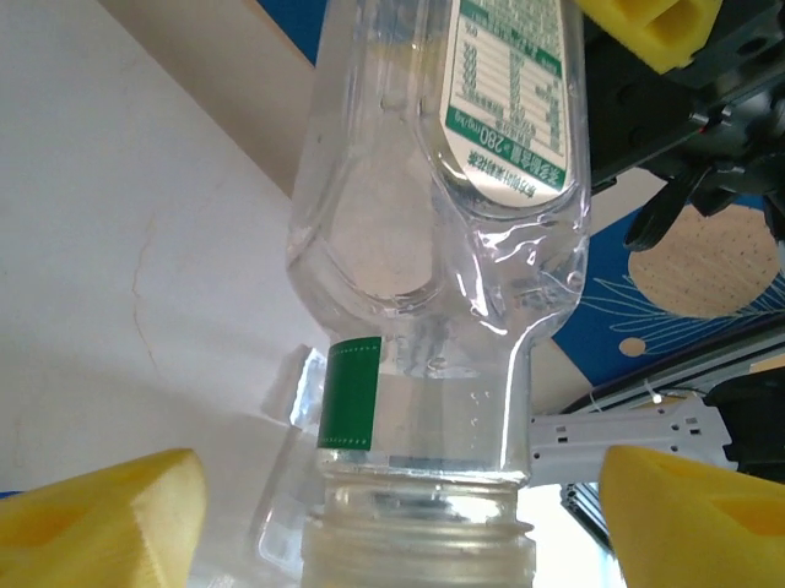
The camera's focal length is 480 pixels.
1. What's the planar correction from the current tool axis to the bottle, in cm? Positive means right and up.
[0.7, 4.2]
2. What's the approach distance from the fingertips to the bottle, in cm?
2.3
